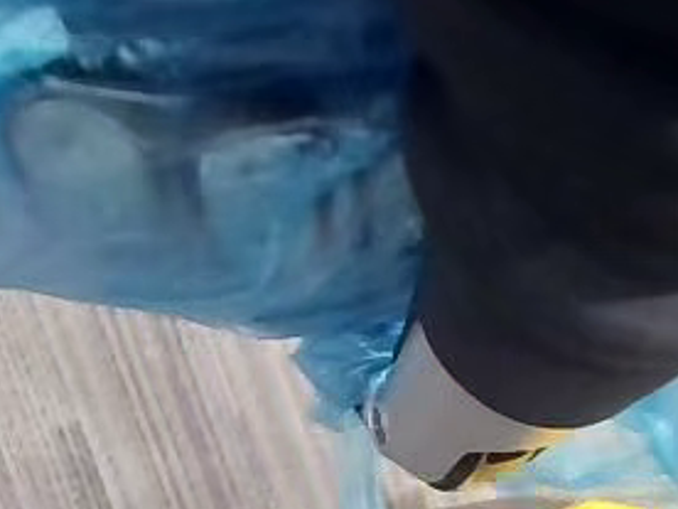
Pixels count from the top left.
[INFO] the bag at column 3, row 143 observed depth: 97 millimeters
[INFO] pixel column 571, row 406 compared to pixel column 160, row 416, nearer: pixel column 571, row 406
[INFO] pixel column 92, row 328 camera depth: 674 millimeters
[INFO] range to pixel column 310, row 370: 139 millimeters
[INFO] distance from the bag at column 3, row 143 to pixel column 571, row 406: 76 millimeters
[INFO] distance from camera to pixel column 232, row 458: 707 millimeters
[INFO] depth reading for pixel column 409, row 325: 105 millimeters
